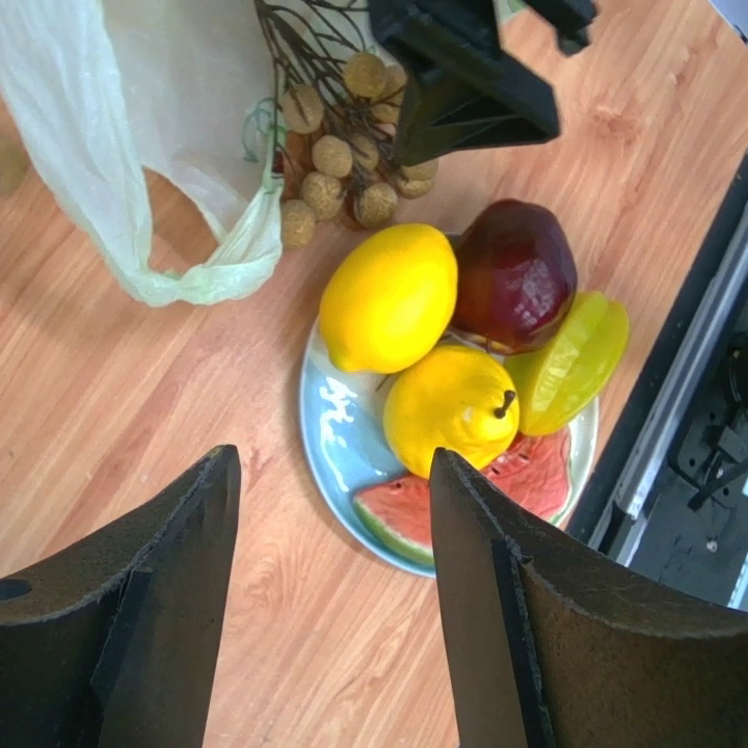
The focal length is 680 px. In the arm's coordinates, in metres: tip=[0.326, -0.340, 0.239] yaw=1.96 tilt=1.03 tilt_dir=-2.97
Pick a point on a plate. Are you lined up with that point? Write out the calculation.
Plate: pixel (353, 463)
Where the gripper would land, going straight down: (188, 459)
Offset right in the image ≈ 0.092 m
Offset up in the image ≈ -0.001 m
Image right, in the arm's axes = (cos(yaw), sin(yaw)) = (cos(1.96), sin(1.96)) = (-0.379, 0.925)
Image up, in the arm's axes = (-sin(yaw), cos(yaw)) = (-0.925, -0.379)
Move = offset right * image right + offset up * image up = 0.092 * (-0.379, 0.925) + (-0.001) * (-0.925, -0.379) = (-0.034, 0.085) m
Target = tip + move = (0.326, -0.340) + (-0.034, 0.085) = (0.292, -0.255) m
Length of the move = sqrt((-0.034)^2 + 0.085^2) = 0.092 m
Lined up (within 0.02 m)? 0.092 >= 0.02, so no
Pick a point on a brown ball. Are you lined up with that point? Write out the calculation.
Brown ball: pixel (298, 102)
Where the gripper would land, going straight down: (188, 459)
Offset right in the image ≈ 0.044 m
Offset up in the image ≈ 0.189 m
Image right, in the arm's axes = (cos(yaw), sin(yaw)) = (cos(1.96), sin(1.96)) = (-0.379, 0.925)
Image up, in the arm's axes = (-sin(yaw), cos(yaw)) = (-0.925, -0.379)
Move = offset right * image right + offset up * image up = 0.044 * (-0.379, 0.925) + 0.189 * (-0.925, -0.379) = (-0.192, -0.031) m
Target = tip + move = (0.326, -0.340) + (-0.192, -0.031) = (0.134, -0.371) m
Length of the move = sqrt((-0.192)^2 + (-0.031)^2) = 0.194 m
Lined up (within 0.02 m)? 0.194 >= 0.02, so no
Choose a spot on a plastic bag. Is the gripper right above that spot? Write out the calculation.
Plastic bag: pixel (100, 102)
Where the gripper would land, going straight down: (188, 459)
Offset right in the image ≈ -0.054 m
Offset up in the image ≈ 0.124 m
Image right, in the arm's axes = (cos(yaw), sin(yaw)) = (cos(1.96), sin(1.96)) = (-0.379, 0.925)
Image up, in the arm's axes = (-sin(yaw), cos(yaw)) = (-0.925, -0.379)
Move = offset right * image right + offset up * image up = -0.054 * (-0.379, 0.925) + 0.124 * (-0.925, -0.379) = (-0.094, -0.097) m
Target = tip + move = (0.326, -0.340) + (-0.094, -0.097) = (0.232, -0.437) m
Length of the move = sqrt((-0.094)^2 + (-0.097)^2) = 0.135 m
Lined up (within 0.02 m)? 0.135 >= 0.02, so no
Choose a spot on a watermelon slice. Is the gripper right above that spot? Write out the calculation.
Watermelon slice: pixel (529, 471)
Where the gripper would land, going straight down: (188, 459)
Offset right in the image ≈ 0.198 m
Offset up in the image ≈ -0.005 m
Image right, in the arm's axes = (cos(yaw), sin(yaw)) = (cos(1.96), sin(1.96)) = (-0.379, 0.925)
Image up, in the arm's axes = (-sin(yaw), cos(yaw)) = (-0.925, -0.379)
Move = offset right * image right + offset up * image up = 0.198 * (-0.379, 0.925) + (-0.005) * (-0.925, -0.379) = (-0.070, 0.185) m
Target = tip + move = (0.326, -0.340) + (-0.070, 0.185) = (0.256, -0.155) m
Length of the move = sqrt((-0.070)^2 + 0.185^2) = 0.198 m
Lined up (within 0.02 m)? 0.198 >= 0.02, so no
